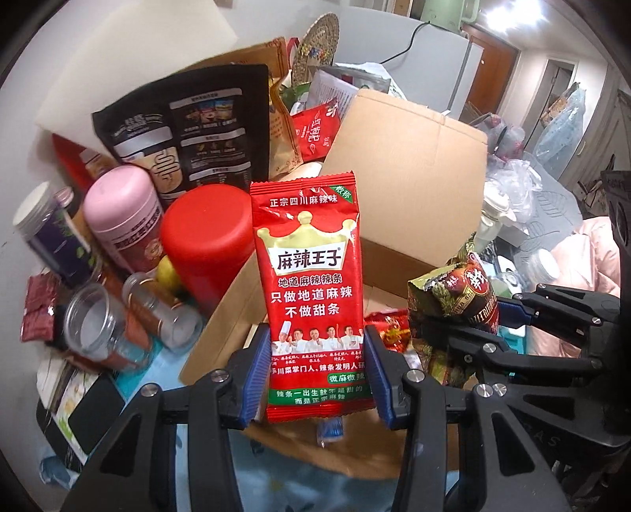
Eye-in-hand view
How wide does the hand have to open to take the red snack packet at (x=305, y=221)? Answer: 4.7 cm.
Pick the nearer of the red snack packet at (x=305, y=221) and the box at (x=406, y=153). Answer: The red snack packet.
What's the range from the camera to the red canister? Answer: 18.8 cm.
